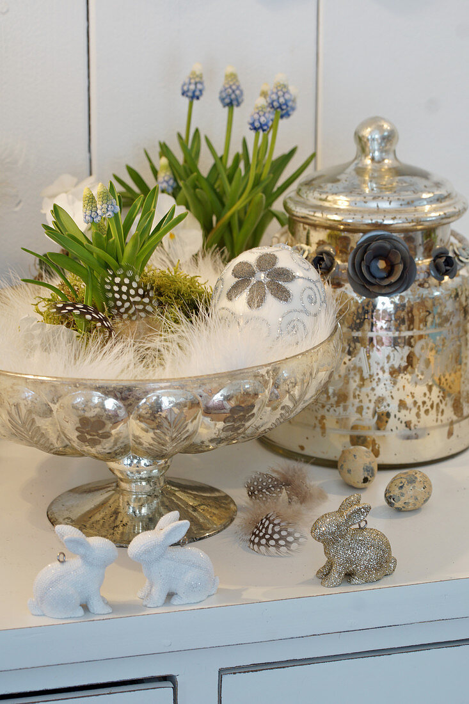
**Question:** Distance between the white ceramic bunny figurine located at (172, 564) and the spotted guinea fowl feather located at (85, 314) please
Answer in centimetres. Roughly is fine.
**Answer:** It comes to 19cm.

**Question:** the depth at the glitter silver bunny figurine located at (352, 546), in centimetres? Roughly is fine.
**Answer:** It's roughly 78cm from the lens.

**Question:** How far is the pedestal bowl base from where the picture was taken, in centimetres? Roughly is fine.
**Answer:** Approximately 85cm.

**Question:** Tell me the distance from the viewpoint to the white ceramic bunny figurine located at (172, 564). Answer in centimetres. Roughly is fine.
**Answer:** It's about 75cm away.

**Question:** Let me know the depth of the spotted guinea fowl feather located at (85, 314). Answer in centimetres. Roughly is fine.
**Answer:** Maybe 81cm.

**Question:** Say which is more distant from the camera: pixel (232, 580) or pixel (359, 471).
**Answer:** pixel (359, 471)

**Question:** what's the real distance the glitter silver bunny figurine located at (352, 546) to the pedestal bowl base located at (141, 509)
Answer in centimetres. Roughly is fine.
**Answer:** It's about 17cm.

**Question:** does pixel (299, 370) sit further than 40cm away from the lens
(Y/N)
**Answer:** Y

